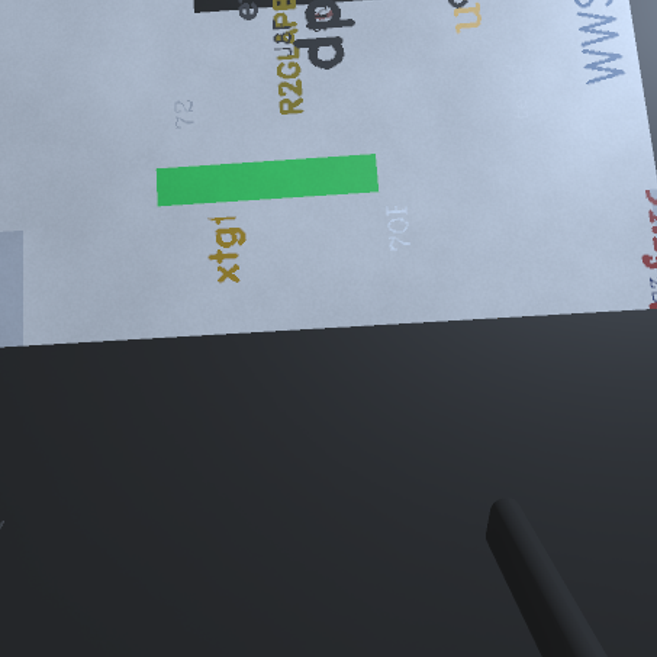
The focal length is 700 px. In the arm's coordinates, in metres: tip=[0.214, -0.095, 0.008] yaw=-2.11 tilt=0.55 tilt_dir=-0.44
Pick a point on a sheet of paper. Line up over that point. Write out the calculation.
Sheet of paper: at (205, 150)
Where the gripper would land: (242, 500)
Offset right in the image ≈ -0.012 m
Offset up in the image ≈ 0.093 m
Image right, in the arm's axes = (cos(yaw), sin(yaw)) = (cos(-2.11), sin(-2.11)) = (-0.513, -0.858)
Image up, in the arm's axes = (-sin(yaw), cos(yaw)) = (0.858, -0.513)
Move = offset right · image right + offset up · image up = -0.012 · (-0.513, -0.858) + 0.093 · (0.858, -0.513) = (0.086, -0.037) m
Goal = tip + move = (0.214, -0.095) + (0.086, -0.037) = (0.300, -0.132) m
Distance to move = √(0.086² + (-0.037)²) = 0.094 m
Lined up already (within 0.02 m)? 0.094 ≥ 0.02, so no
